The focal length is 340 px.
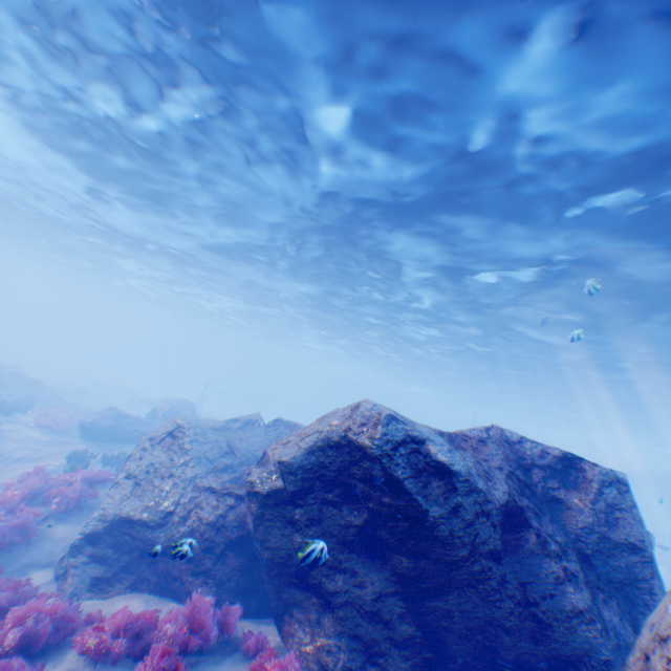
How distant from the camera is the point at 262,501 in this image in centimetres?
599

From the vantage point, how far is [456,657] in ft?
15.8

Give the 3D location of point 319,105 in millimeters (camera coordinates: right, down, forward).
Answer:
(-445, -6307, 9195)

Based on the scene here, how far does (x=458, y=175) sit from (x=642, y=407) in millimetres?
30604

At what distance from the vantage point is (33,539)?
8367 mm

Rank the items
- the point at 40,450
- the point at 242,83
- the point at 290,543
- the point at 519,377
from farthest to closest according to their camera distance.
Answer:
the point at 519,377 → the point at 40,450 → the point at 242,83 → the point at 290,543

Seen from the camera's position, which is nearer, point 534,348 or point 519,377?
point 534,348

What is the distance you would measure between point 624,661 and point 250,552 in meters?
5.87

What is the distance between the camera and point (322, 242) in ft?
55.2

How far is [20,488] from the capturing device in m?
9.88

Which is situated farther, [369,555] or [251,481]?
[251,481]

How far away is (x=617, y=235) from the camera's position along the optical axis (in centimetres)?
1056

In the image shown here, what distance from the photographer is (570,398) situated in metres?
32.8

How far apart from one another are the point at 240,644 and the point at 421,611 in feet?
9.44

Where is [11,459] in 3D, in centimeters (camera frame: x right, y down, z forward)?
(-1302, 498, 1346)

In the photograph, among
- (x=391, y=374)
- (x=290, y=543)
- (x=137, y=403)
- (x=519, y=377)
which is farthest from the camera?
(x=391, y=374)

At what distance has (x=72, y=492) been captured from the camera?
9.62 meters

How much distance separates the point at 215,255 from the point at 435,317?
51.1 ft

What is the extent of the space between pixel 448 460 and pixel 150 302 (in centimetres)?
5760

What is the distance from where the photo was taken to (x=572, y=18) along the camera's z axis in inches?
234

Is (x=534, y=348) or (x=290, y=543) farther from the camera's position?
(x=534, y=348)

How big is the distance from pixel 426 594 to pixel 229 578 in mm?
4076

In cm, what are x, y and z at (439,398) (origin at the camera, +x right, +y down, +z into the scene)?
(1939, 1179, 6234)
